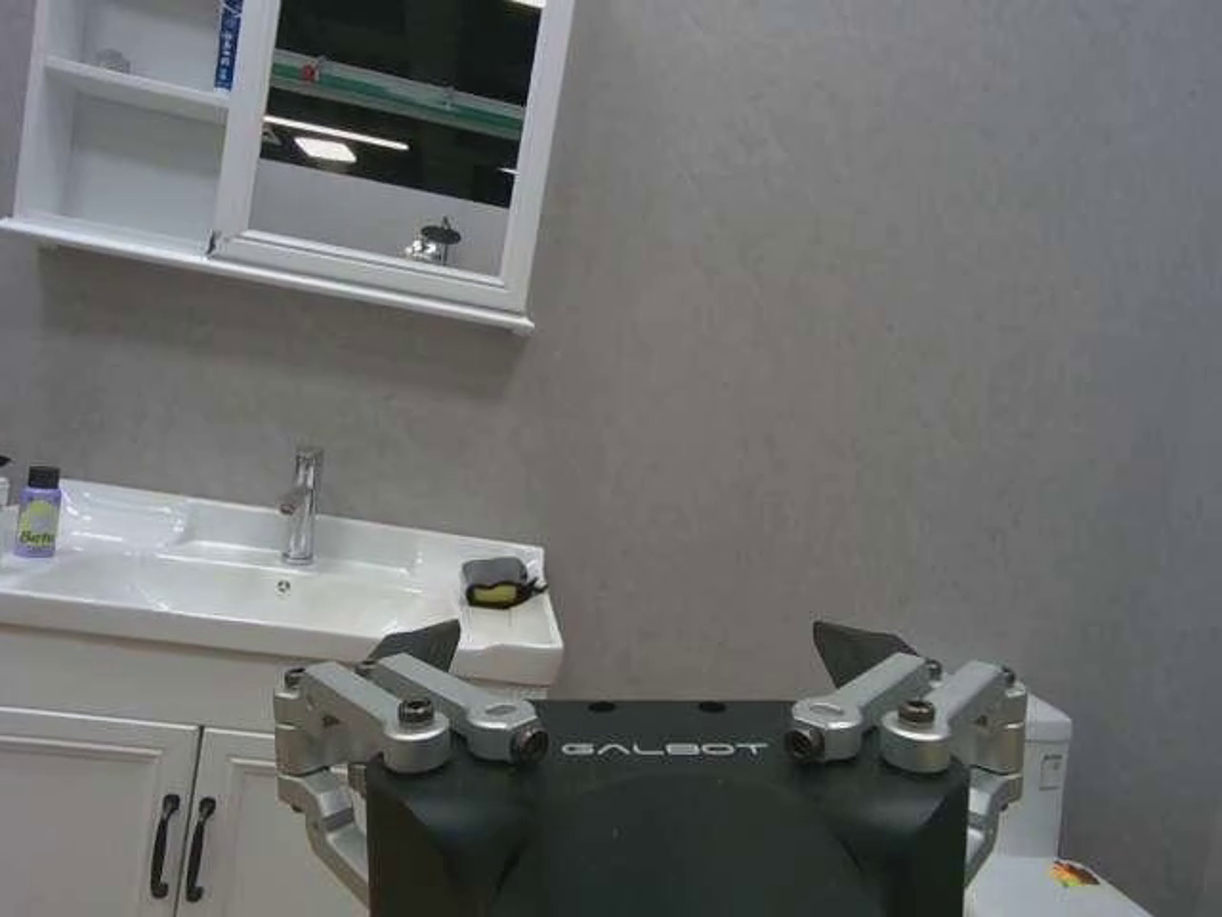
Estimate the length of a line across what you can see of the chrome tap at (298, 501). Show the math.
True size ≈ 19.0 cm
Endpoints: (292, 564), (304, 448)
Size in pixels = √((304 − 292)² + (564 − 448)²) = 117 px
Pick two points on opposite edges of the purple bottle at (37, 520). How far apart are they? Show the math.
True size ≈ 12.4 cm
Endpoints: (33, 556), (44, 467)
Size in pixels = √((44 − 33)² + (556 − 467)²) = 90 px
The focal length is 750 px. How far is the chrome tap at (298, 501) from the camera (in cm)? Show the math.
Distance from the camera = focal length × true size / size in pixels = 750 × 19.0 / 117 = 121.8 cm
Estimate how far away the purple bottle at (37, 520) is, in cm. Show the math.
Distance from the camera = focal length × true size / size in pixels = 750 × 12.4 / 90 = 103.3 cm
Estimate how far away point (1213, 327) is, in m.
1.463
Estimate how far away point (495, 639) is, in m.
1.001
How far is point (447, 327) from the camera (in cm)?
126.4
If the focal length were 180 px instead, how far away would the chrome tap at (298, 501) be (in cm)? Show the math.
Distance from the camera = focal length × true size / size in pixels = 180 × 19.0 / 117 = 29.2 cm
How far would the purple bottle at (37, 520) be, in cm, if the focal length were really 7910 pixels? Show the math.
Distance from the camera = focal length × true size / size in pixels = 7910 × 12.4 / 90 = 1089.8 cm
